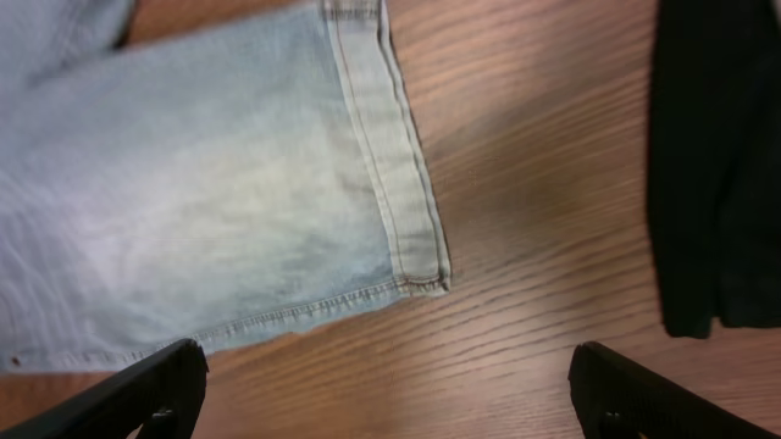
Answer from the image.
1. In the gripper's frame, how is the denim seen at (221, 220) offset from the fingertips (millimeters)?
Left: 129 mm, down: 57 mm, forward: 203 mm.
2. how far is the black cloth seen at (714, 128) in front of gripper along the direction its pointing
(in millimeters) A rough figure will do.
140 mm.
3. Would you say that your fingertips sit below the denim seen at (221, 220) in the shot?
Yes.
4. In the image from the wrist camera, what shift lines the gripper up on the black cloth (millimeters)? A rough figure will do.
Right: 174 mm, up: 28 mm.
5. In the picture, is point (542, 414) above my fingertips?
No.
